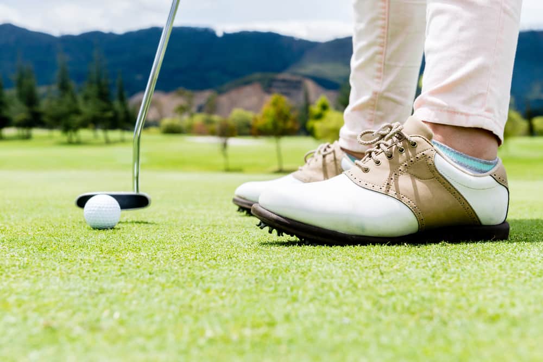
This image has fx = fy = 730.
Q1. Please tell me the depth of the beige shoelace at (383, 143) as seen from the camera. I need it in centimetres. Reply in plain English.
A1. The beige shoelace at (383, 143) has a depth from the camera of 76.0 cm.

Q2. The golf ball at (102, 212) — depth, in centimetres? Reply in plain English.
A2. From the viewpoint of this photo, the golf ball at (102, 212) is 90.3 cm away.

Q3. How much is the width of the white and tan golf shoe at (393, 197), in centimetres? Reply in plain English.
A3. From the image, the width of the white and tan golf shoe at (393, 197) is estimated at 11.7 cm.

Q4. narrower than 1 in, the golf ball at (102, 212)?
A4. no

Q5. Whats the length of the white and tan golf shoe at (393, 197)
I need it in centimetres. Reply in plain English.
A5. The length of the white and tan golf shoe at (393, 197) is about 25.5 cm.

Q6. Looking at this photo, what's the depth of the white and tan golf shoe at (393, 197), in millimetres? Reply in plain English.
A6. Looking through the camera, the white and tan golf shoe at (393, 197) is about 737 mm away.

